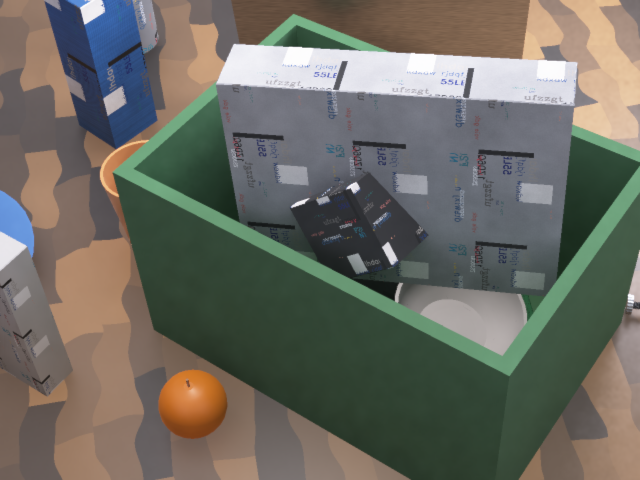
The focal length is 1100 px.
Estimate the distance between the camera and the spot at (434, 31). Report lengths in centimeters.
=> 119.9
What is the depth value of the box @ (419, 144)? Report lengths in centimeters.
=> 82.5
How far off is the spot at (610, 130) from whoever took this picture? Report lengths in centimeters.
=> 125.7
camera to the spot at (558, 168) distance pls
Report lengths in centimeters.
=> 81.4
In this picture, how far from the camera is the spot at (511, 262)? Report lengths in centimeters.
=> 89.1
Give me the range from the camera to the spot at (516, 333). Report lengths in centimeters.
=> 93.8
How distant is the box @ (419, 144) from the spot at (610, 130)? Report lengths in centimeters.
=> 50.5
